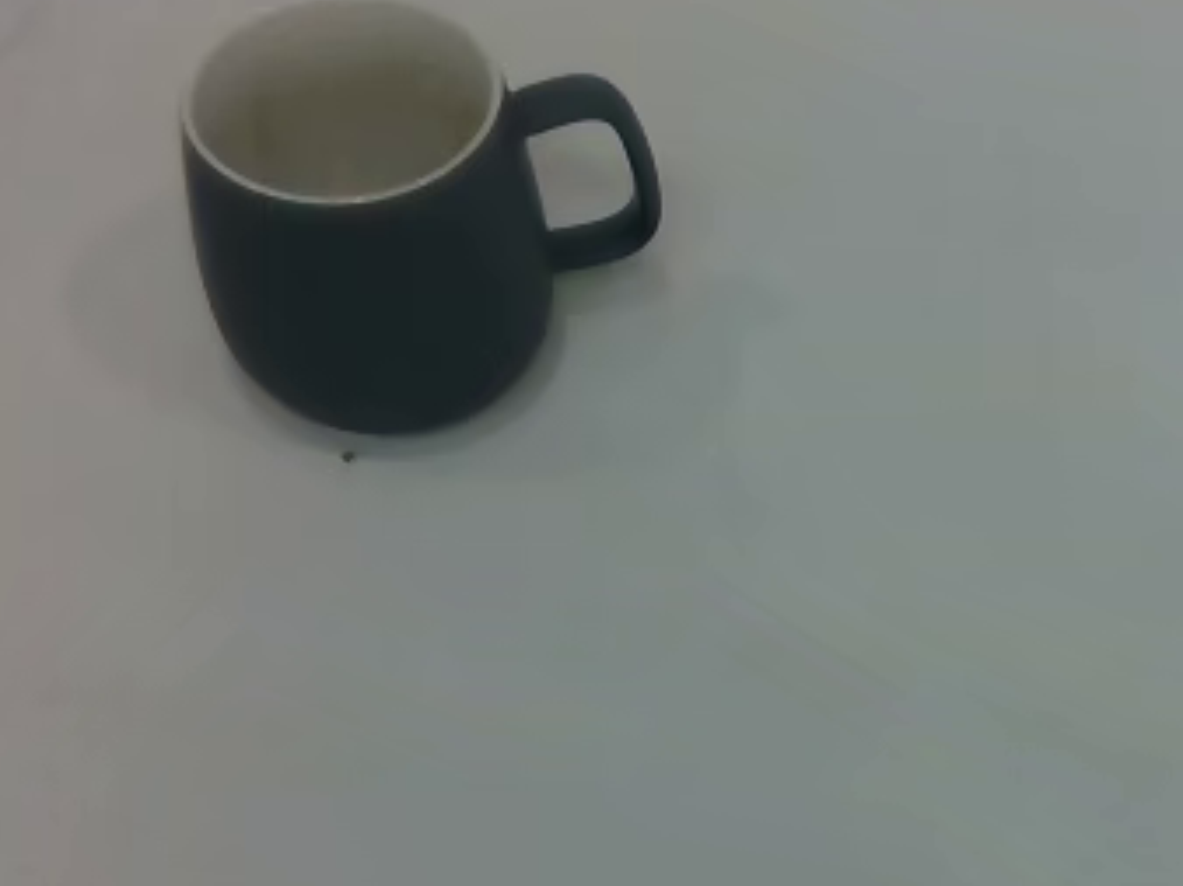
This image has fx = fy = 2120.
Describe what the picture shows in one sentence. A dark mug with a pale interior and a handle on its right side sits on a plain, light-coloured surface, with a tiny dark speck in front of it.
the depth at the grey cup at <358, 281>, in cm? 54.1 centimeters
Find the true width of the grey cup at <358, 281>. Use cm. 10.9 centimeters
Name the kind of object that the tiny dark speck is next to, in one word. Mug
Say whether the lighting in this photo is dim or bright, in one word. Dim
